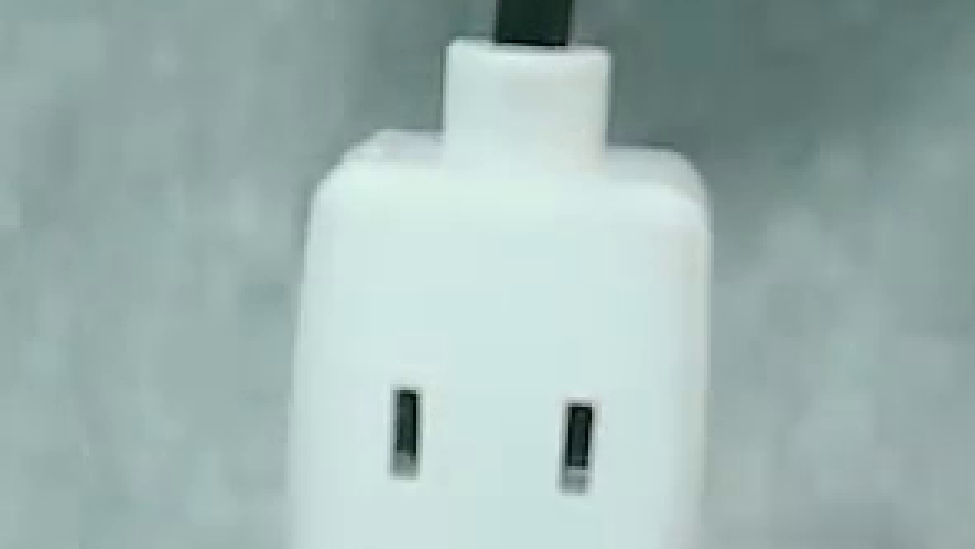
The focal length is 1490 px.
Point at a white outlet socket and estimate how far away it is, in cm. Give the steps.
Position in the image: (504, 428)
Edges: (289, 417), (701, 443)
Size in the image = √((701 - 289)² + (443 - 417)²) = 413 px
Actual size ≈ 3.1 cm
Distance = focal length × actual size / size in the image = 1490 × 3.1 / 413 = 11.2 cm
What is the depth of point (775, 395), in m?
0.178
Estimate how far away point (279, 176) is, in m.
0.173
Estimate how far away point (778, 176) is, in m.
0.169
